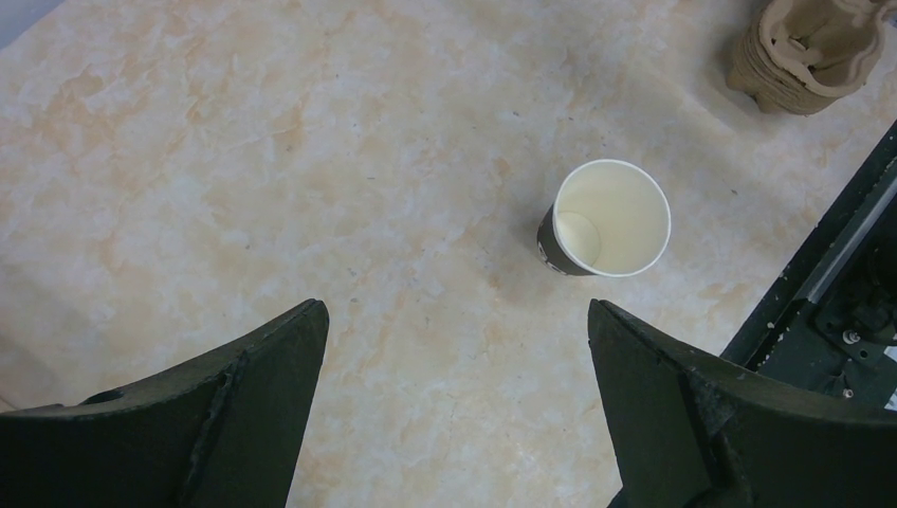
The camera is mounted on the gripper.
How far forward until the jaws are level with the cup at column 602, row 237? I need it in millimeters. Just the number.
211
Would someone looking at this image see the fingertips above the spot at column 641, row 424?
yes
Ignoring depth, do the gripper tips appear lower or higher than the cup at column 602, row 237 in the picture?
lower
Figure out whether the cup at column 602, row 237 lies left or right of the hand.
right
